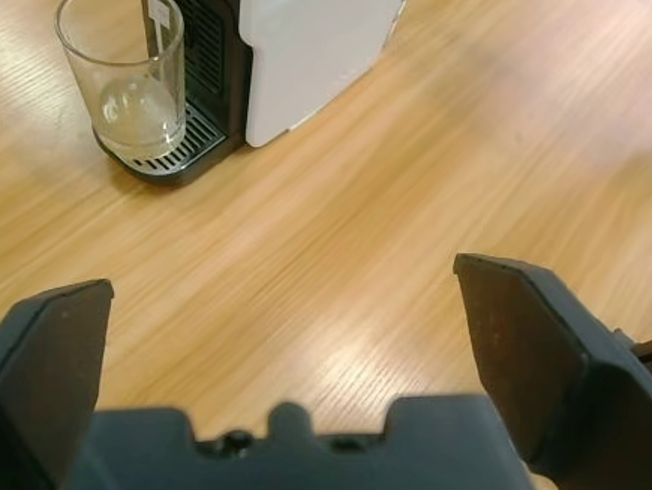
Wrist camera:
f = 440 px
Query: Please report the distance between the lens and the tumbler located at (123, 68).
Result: around 25.4 cm
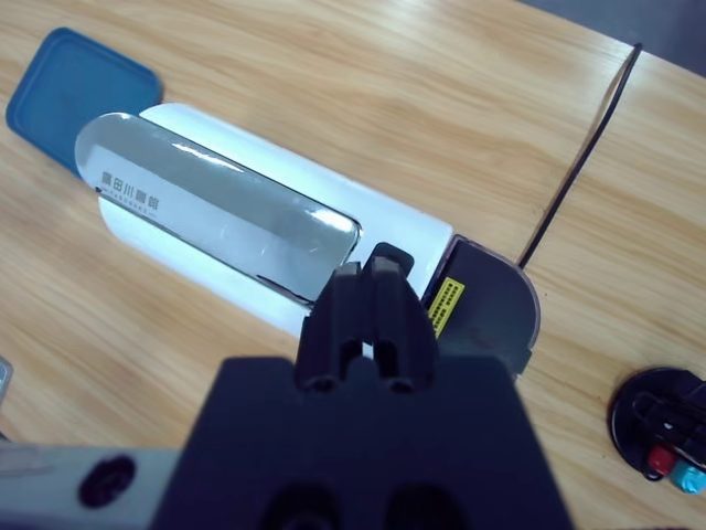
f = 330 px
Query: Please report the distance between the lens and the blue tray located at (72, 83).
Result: around 45.2 cm
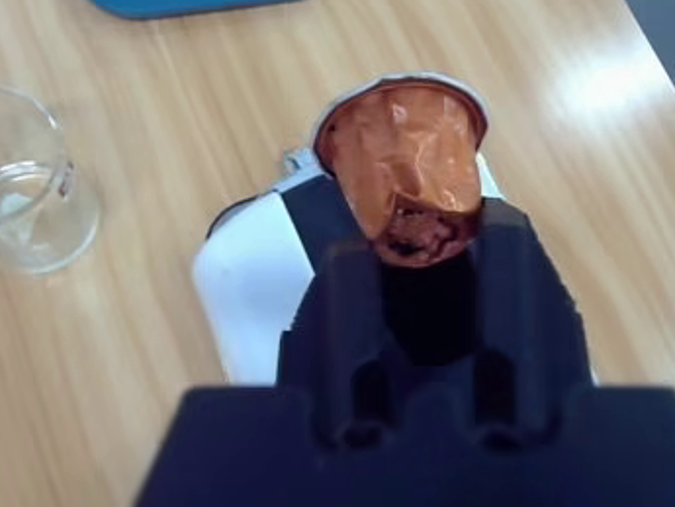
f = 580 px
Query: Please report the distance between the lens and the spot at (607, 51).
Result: around 46.9 cm
